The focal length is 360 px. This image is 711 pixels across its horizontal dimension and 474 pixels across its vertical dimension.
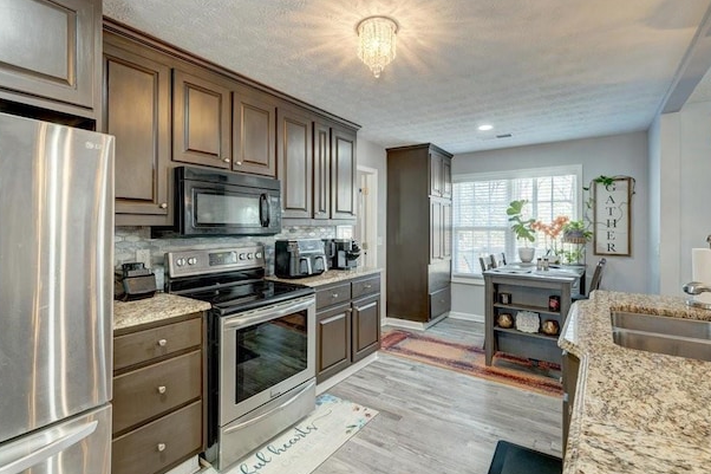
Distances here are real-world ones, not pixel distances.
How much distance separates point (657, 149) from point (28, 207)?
14.9 ft

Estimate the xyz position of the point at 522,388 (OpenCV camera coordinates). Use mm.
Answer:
(1412, 1273, 3000)

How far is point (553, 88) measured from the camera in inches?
107

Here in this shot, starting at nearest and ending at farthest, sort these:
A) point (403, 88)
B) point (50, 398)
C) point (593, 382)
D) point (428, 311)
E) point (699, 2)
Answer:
point (593, 382)
point (50, 398)
point (699, 2)
point (403, 88)
point (428, 311)

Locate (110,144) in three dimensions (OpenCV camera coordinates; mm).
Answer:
(-1009, -381, 1480)

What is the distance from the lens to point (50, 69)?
57.6 inches

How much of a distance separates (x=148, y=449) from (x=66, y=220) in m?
1.17

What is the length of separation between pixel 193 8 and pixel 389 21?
3.22 ft

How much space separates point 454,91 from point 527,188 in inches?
98.7

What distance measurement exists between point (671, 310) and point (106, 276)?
2521 millimetres

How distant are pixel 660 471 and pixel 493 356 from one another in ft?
10.1

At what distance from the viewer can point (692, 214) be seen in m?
3.03

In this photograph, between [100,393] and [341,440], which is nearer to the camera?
[100,393]

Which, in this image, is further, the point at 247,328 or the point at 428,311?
the point at 428,311

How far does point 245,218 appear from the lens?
2.59 meters

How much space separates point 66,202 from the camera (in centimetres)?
135

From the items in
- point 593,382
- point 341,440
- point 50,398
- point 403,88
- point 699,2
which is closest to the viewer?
point 593,382

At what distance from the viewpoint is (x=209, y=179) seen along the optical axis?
91.6 inches

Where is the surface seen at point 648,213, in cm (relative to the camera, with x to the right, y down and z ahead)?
(327, -26, 391)

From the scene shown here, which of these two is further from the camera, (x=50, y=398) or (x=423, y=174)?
(x=423, y=174)

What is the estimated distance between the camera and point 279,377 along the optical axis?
233cm

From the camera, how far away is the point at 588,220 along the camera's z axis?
4327mm

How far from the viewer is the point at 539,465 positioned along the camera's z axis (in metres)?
2.03
